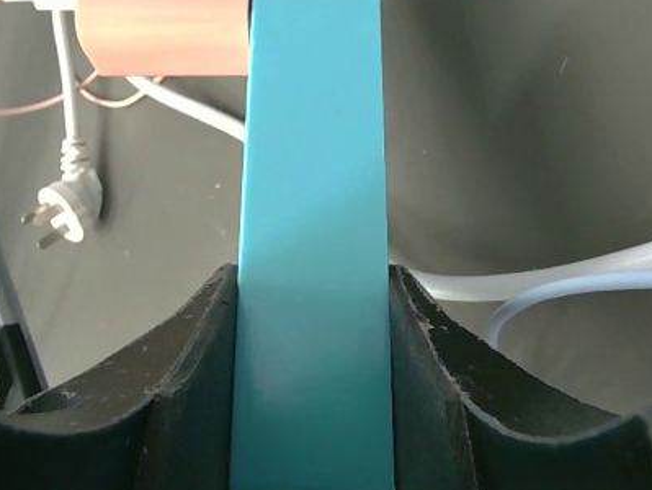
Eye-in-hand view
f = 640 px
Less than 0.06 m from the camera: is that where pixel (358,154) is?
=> no
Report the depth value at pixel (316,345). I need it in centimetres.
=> 12.2 cm
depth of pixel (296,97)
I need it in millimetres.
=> 137 mm
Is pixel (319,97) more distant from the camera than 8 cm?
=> yes
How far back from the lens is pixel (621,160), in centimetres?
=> 15.5 cm
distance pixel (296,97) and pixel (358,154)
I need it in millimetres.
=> 19 mm
